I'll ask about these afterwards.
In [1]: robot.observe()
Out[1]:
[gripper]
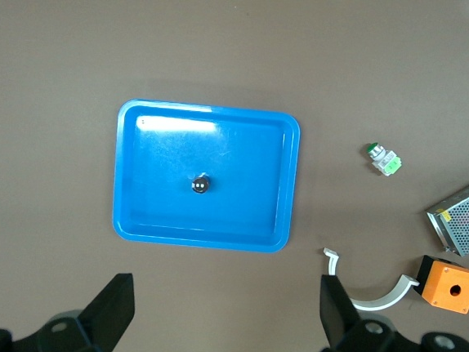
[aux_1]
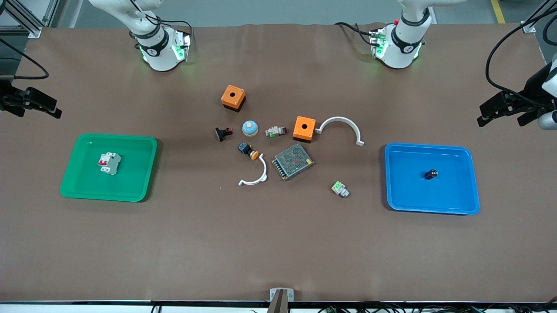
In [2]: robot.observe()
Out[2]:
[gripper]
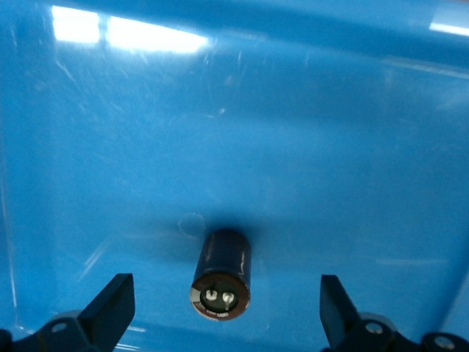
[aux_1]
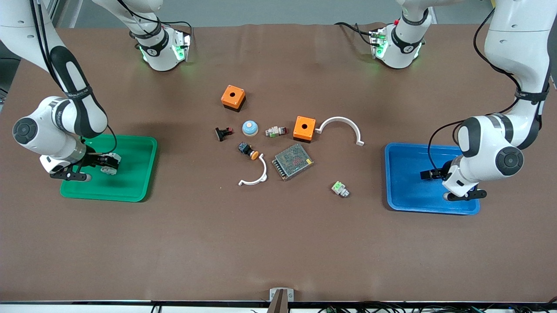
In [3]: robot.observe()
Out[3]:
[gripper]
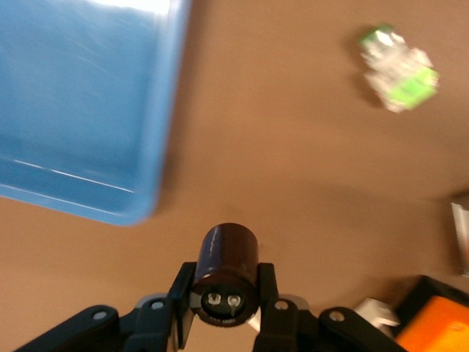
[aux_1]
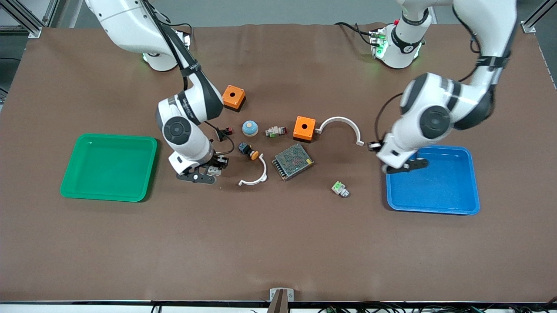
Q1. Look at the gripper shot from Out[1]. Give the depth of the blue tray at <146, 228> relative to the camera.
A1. 0.613 m

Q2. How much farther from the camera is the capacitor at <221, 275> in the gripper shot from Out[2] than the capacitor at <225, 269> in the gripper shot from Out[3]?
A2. 0.025 m

